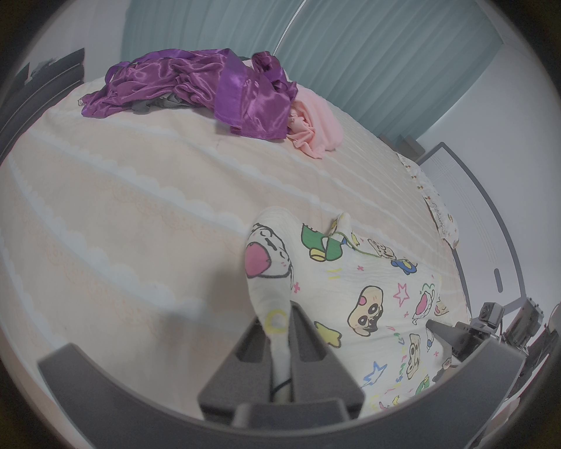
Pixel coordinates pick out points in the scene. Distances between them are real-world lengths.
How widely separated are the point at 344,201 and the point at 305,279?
0.555 feet

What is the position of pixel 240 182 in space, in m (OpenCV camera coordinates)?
(-0.042, -0.045, 0.156)

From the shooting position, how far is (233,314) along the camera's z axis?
0.095 meters

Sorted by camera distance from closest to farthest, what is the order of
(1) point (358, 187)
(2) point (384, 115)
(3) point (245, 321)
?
(3) point (245, 321) < (1) point (358, 187) < (2) point (384, 115)

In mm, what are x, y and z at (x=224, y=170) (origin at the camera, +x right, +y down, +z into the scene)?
(-60, -60, 155)

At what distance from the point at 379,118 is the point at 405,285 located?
1745 millimetres

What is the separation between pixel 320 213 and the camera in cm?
19.0

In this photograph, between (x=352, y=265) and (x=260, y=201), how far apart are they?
0.357 ft

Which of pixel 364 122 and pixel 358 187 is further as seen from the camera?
pixel 364 122

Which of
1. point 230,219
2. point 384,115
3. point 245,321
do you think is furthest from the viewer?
point 384,115

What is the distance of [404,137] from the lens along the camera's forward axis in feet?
4.026

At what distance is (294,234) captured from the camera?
0.116 meters

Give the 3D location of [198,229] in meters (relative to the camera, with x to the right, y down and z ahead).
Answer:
(-0.066, 0.004, 0.114)

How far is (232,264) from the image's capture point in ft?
0.372

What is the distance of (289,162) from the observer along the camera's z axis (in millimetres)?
216

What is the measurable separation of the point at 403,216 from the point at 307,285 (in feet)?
1.340

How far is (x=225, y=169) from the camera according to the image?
15.6cm

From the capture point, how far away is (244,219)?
5.43 inches

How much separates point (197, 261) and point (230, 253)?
0.027 metres

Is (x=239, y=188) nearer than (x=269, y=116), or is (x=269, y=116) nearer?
(x=239, y=188)

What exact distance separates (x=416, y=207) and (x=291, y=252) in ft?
2.325

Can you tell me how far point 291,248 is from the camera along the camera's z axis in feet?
0.356

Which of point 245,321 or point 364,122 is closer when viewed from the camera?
point 245,321
